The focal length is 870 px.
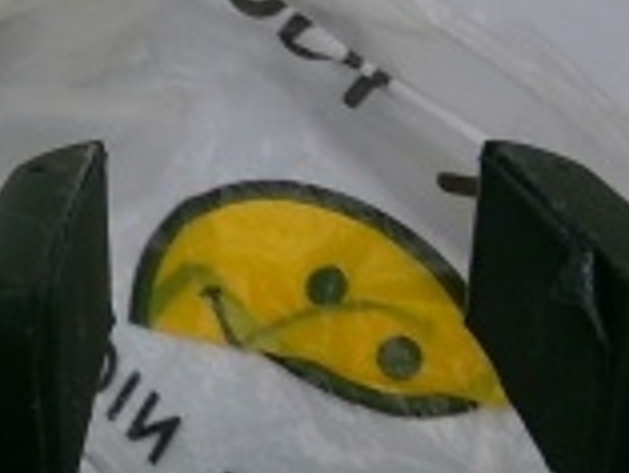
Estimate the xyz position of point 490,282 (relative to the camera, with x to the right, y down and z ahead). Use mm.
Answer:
(20, 5, 104)

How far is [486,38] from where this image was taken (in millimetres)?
272

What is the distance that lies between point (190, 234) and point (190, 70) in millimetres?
53

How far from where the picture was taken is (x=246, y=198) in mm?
252

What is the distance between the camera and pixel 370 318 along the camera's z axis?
0.240m

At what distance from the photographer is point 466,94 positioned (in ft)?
0.858

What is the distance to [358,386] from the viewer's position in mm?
234

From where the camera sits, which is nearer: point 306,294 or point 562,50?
point 306,294

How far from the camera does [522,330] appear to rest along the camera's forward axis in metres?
0.096

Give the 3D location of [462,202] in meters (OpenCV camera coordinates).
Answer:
(0.041, -0.010, 0.249)

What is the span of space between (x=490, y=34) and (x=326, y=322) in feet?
0.347

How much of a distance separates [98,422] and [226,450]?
35 millimetres

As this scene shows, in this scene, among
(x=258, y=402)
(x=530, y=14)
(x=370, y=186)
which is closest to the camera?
(x=258, y=402)

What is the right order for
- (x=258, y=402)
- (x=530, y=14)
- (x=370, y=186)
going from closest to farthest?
(x=258, y=402) → (x=370, y=186) → (x=530, y=14)

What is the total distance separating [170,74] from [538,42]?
0.375 ft

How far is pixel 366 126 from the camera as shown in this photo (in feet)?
0.843

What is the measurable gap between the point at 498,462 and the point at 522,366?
14.1 centimetres

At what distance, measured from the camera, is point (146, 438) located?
0.753 ft

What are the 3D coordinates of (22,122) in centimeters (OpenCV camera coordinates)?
(-8.4, -3.3, 24.4)

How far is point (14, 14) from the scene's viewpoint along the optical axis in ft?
0.713

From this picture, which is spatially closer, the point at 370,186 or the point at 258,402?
the point at 258,402

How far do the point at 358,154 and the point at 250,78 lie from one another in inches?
1.63
